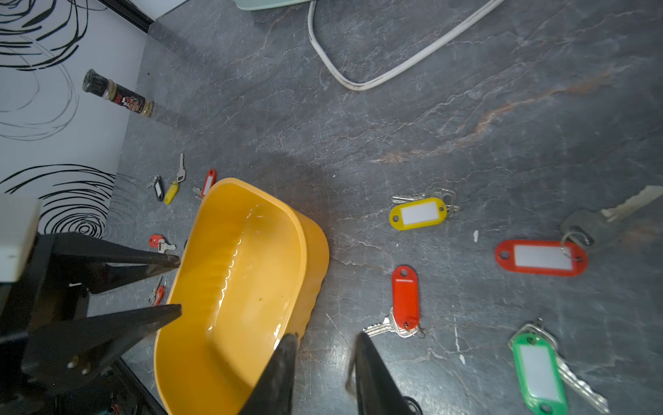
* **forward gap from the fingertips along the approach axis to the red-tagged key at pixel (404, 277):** 9.7 cm.
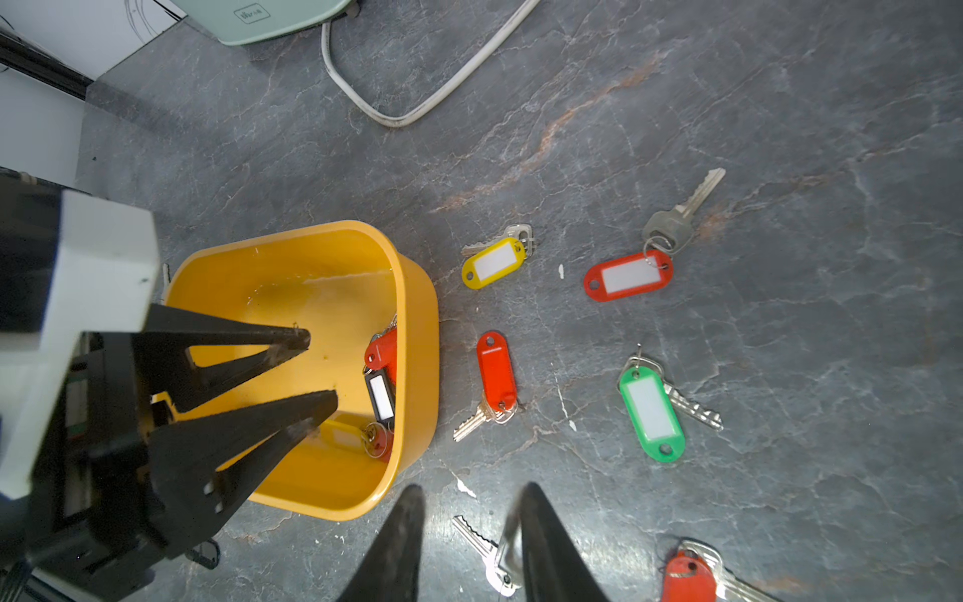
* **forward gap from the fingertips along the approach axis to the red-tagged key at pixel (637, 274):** 12.2 cm.
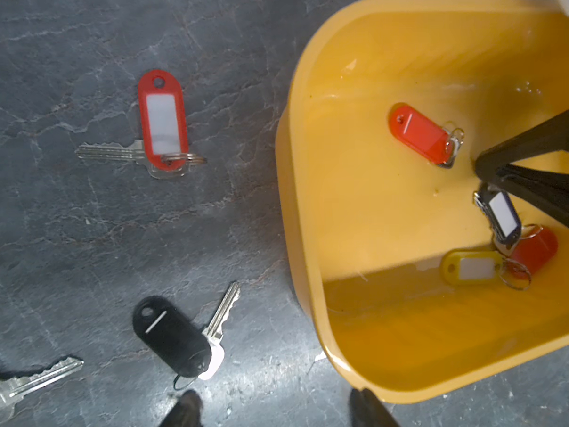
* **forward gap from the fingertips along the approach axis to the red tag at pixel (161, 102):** 11.3 cm.
